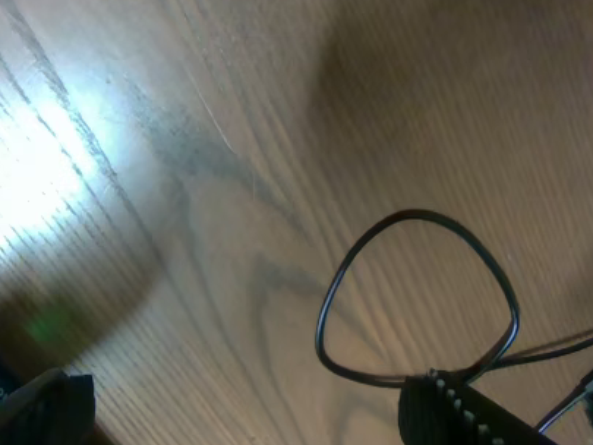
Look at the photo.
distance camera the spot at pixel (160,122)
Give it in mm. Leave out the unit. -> 248
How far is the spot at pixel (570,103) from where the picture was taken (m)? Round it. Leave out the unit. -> 0.28
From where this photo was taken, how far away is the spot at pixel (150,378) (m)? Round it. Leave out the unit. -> 0.30
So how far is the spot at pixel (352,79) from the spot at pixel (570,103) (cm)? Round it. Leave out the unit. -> 13
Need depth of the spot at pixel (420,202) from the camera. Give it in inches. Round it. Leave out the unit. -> 11
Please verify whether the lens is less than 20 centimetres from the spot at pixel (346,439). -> no
